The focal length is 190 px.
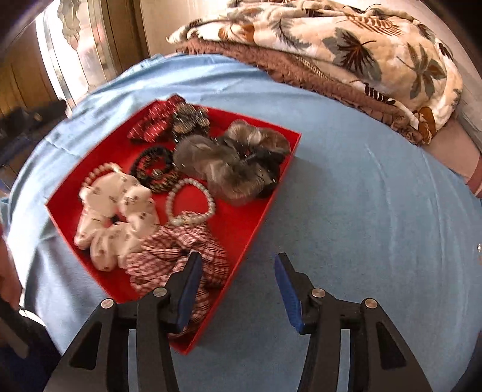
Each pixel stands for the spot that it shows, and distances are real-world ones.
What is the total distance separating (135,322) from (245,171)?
0.409 feet

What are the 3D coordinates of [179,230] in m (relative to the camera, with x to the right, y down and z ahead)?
(-0.042, 0.016, 0.128)

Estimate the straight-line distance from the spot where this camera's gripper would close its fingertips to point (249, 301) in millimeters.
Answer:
40

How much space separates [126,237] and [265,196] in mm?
118

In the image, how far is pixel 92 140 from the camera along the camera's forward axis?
251 millimetres

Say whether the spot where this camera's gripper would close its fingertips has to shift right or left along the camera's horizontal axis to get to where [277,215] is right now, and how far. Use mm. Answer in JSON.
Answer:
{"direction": "right", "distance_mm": 38}

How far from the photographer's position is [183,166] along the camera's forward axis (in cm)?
14.1

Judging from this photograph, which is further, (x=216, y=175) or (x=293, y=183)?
(x=293, y=183)

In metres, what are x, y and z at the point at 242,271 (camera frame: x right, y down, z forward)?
(0.004, 0.053, 0.148)

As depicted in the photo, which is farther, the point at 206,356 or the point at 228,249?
the point at 228,249

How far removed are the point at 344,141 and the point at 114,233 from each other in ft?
1.067

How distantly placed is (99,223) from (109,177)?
0.133ft

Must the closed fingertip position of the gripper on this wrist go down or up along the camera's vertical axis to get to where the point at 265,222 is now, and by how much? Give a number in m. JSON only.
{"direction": "up", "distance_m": 0.023}

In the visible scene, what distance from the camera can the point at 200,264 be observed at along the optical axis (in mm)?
104

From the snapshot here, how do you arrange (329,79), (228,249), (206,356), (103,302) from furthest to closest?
(329,79), (228,249), (206,356), (103,302)

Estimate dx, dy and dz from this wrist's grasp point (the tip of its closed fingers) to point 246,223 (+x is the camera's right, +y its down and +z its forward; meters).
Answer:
(0.007, -0.022, 0.038)

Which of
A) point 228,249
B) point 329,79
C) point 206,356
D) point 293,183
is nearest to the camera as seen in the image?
point 206,356

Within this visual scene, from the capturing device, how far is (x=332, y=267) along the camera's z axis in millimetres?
149

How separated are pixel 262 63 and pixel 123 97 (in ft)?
1.163

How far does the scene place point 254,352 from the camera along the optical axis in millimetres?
110

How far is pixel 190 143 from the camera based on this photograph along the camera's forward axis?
140 mm

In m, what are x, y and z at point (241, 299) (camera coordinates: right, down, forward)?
(0.003, 0.073, 0.135)

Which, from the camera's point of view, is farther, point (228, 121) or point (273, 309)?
point (228, 121)

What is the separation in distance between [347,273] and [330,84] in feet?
1.326

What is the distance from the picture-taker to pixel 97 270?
122 millimetres

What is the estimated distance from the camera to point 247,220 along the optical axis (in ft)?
0.553

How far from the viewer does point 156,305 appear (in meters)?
0.065
